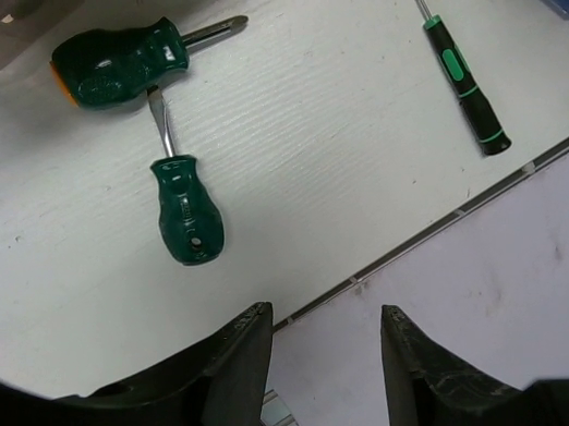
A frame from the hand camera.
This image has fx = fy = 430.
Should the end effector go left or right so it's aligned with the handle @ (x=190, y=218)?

Left, no doubt.

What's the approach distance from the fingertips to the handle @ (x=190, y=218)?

Approximately 8.4cm.

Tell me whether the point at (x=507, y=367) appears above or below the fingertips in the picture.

In the picture, the point at (x=507, y=367) is below the fingertips.

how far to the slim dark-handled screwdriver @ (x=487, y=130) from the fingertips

Looks like 20.6cm.

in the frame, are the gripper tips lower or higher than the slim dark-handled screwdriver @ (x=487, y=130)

In the frame, the gripper tips appear lower than the slim dark-handled screwdriver @ (x=487, y=130).

